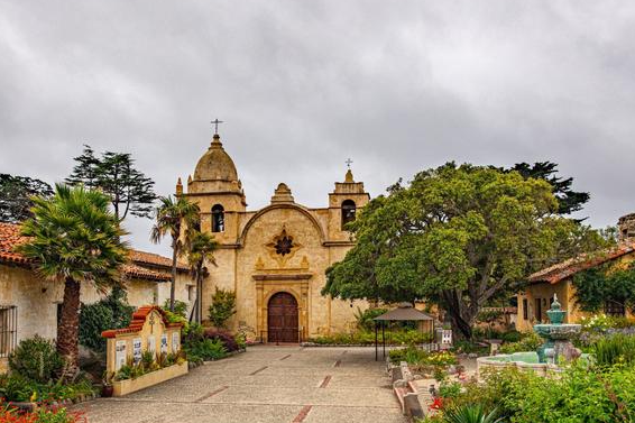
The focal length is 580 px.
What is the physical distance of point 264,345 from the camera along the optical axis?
31369mm

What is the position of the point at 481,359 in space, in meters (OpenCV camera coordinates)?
(3.39, 3.05, 11.88)

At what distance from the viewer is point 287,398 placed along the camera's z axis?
43.3ft

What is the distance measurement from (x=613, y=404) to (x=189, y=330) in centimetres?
1946

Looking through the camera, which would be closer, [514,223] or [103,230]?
[103,230]

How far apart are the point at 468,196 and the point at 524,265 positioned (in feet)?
9.87

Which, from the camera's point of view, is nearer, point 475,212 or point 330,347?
point 475,212

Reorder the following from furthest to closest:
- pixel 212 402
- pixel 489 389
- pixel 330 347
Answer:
pixel 330 347
pixel 212 402
pixel 489 389

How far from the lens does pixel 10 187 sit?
36.7 m

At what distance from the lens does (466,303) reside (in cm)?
2361

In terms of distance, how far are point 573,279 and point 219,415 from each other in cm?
1440

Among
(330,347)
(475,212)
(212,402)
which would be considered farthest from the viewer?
(330,347)

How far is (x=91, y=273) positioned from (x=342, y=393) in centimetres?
663

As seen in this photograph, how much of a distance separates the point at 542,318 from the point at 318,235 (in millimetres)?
12804

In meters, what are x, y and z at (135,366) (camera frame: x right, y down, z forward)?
(-4.68, 3.98, 15.00)

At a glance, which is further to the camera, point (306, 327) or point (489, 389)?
point (306, 327)

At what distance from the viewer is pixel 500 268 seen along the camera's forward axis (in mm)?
22374

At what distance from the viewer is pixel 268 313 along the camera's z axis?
32292mm

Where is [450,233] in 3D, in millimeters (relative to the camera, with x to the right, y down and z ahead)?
(4337, 733, 18839)

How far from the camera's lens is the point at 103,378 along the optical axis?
46.5 feet

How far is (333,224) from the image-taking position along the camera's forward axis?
3205cm

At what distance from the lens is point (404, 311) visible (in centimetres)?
2081

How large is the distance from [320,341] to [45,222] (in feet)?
61.1
